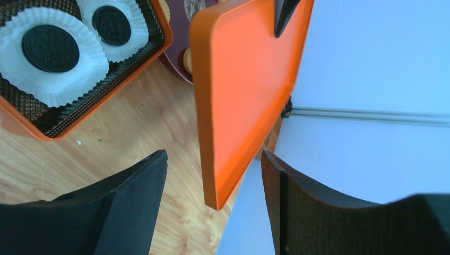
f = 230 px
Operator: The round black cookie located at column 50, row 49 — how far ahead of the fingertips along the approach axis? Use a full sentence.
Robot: The gripper's remaining advance to be level with the round black cookie located at column 50, row 49 is 117 millimetres.
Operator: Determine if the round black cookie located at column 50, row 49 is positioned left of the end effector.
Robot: yes
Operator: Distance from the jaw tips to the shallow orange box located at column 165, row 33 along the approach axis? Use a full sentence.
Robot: Looking down the gripper's axis, the fingertips are behind the shallow orange box located at column 165, row 33 by 209 millimetres.
